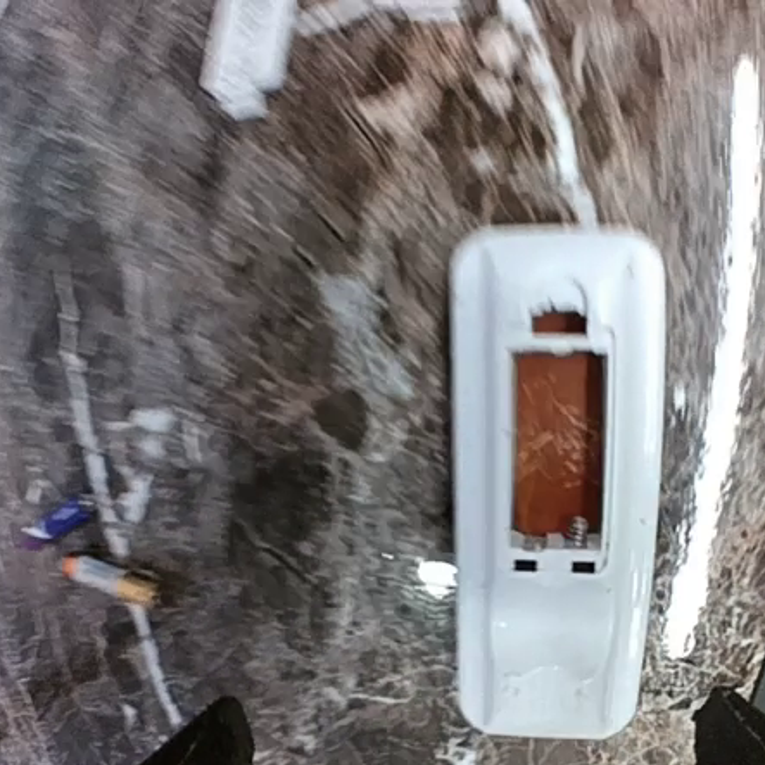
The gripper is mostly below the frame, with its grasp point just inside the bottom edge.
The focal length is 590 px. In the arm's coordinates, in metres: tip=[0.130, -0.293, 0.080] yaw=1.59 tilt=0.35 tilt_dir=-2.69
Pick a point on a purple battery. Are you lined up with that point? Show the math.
Purple battery: pixel (75, 510)
Spot straight below the gripper: (503, 620)
Gap right in the image ≈ -0.152 m
Gap up in the image ≈ 0.016 m
Image right, in the arm's axes = (cos(yaw), sin(yaw)) = (cos(1.59), sin(1.59)) = (-0.019, 1.000)
Image up, in the arm's axes = (-sin(yaw), cos(yaw)) = (-1.000, -0.019)
Move = gap right * image right + gap up * image up = -0.152 * (-0.019, 1.000) + 0.016 * (-1.000, -0.019) = (-0.013, -0.152) m
Goal = tip + move = (0.130, -0.293) + (-0.013, -0.152) = (0.117, -0.445) m
Distance to move = sqrt((-0.013)^2 + (-0.152)^2) = 0.153 m
Lined up (within 0.02 m)? 0.153 >= 0.02, so no
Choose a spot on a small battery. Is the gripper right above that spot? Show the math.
Small battery: pixel (133, 587)
Spot straight below the gripper: (503, 620)
Gap right in the image ≈ -0.123 m
Gap up in the image ≈ -0.008 m (measured in the arm's xy plane; from this camera angle, the point appears above the landing spot)
Image right, in the arm's axes = (cos(yaw), sin(yaw)) = (cos(1.59), sin(1.59)) = (-0.019, 1.000)
Image up, in the arm's axes = (-sin(yaw), cos(yaw)) = (-1.000, -0.019)
Move = gap right * image right + gap up * image up = -0.123 * (-0.019, 1.000) + (-0.008) * (-1.000, -0.019) = (0.010, -0.123) m
Goal = tip + move = (0.130, -0.293) + (0.010, -0.123) = (0.140, -0.416) m
Distance to move = sqrt(0.010^2 + (-0.123)^2) = 0.123 m
Lined up (within 0.02 m)? 0.123 >= 0.02, so no
